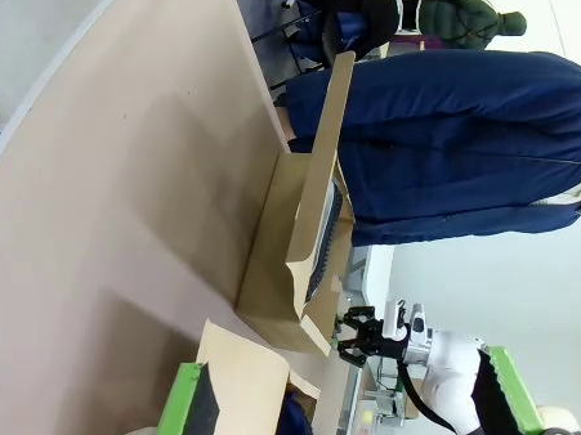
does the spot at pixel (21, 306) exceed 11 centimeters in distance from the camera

Yes.

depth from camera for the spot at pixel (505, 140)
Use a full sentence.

The spot at pixel (505, 140) appears at a camera distance of 77.9 centimeters.

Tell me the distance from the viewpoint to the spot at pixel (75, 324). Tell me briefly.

The depth of the spot at pixel (75, 324) is 30.9 centimeters.

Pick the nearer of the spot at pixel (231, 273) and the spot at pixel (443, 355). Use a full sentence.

Looking at the spot at pixel (231, 273) and the spot at pixel (443, 355), the camera sits closer to the spot at pixel (231, 273).

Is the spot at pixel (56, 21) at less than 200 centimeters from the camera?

Yes.

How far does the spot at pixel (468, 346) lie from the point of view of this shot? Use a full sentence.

From the viewpoint of this photo, the spot at pixel (468, 346) is 95.3 centimeters away.

